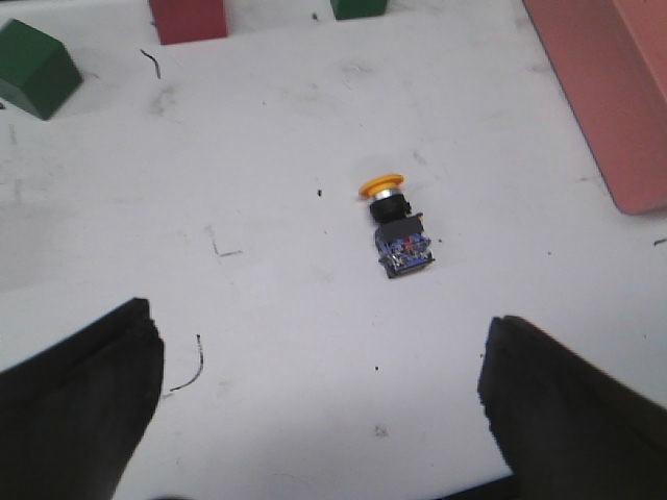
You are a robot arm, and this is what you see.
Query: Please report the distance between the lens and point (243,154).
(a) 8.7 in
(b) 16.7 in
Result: (b) 16.7 in
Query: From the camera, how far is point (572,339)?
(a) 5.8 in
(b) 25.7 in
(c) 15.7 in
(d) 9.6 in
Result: (c) 15.7 in
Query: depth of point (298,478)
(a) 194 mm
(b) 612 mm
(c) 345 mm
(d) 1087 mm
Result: (c) 345 mm
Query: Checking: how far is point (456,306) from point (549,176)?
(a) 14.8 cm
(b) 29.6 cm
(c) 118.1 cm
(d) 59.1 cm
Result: (a) 14.8 cm
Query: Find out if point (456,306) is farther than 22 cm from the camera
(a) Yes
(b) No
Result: (a) Yes
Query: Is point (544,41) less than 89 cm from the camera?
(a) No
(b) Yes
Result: (b) Yes
